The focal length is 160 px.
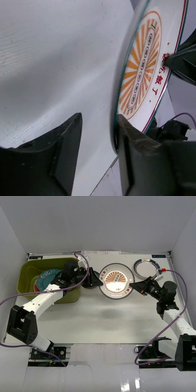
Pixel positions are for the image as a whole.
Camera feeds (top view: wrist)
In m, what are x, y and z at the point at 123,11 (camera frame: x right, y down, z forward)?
(0.085, -0.292, 0.539)

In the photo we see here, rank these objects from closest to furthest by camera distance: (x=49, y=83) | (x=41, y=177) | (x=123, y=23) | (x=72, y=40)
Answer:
(x=41, y=177)
(x=49, y=83)
(x=72, y=40)
(x=123, y=23)

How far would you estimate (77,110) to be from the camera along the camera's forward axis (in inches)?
15.33

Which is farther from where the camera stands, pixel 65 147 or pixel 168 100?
pixel 168 100

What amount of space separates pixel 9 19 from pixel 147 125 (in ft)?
0.976

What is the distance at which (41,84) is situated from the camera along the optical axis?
330mm

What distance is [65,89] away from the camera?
1.212 feet

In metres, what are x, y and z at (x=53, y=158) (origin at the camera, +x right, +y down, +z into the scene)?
(-0.020, 0.027, 0.072)

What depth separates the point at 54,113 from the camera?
34.7cm

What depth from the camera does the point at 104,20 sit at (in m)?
0.468

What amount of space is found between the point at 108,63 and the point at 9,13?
26.7cm

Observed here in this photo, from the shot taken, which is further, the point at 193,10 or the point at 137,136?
the point at 193,10

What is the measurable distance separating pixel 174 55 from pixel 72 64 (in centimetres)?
23.0

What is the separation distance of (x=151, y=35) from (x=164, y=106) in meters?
0.609

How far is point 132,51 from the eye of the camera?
0.151 m

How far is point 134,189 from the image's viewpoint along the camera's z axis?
0.227ft

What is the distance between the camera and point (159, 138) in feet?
1.674

